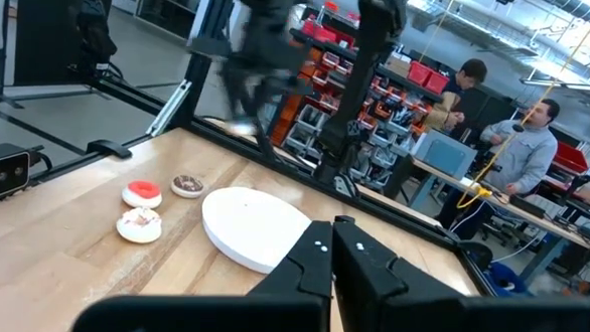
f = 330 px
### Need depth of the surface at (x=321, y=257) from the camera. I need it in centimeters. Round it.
7 centimeters

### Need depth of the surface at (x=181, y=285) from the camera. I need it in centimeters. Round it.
34 centimeters

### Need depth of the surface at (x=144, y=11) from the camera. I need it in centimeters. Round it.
465 centimeters

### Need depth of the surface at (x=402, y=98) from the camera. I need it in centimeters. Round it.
214 centimeters

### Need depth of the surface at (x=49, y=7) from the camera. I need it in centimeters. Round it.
218 centimeters

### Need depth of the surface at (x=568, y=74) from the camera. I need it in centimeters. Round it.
412 centimeters

